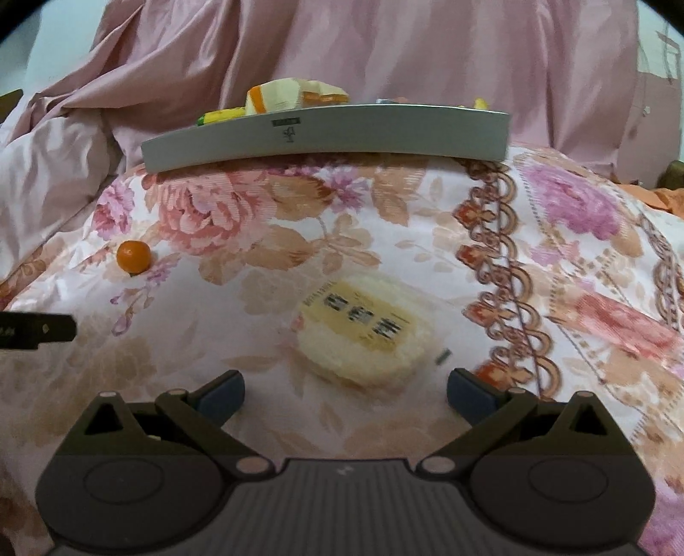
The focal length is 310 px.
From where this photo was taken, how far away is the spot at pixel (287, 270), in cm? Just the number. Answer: 22.5
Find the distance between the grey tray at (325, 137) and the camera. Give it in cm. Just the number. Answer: 21.6
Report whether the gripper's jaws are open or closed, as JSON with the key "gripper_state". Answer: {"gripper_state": "open"}
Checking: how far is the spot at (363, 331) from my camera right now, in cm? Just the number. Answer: 15.2
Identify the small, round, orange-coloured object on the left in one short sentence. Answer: It looks like a small citrus fruit, such as a mandarin or kumquat.
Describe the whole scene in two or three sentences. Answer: A black two-fingered gripper faces a surface covered with floral-patterned fabric, where a pale, round item in clear wrapping and a small orange fruit are lying. Behind them is a grey tray with several yellow and pale items showing above its rim. Shiny pink fabric hangs across the background.
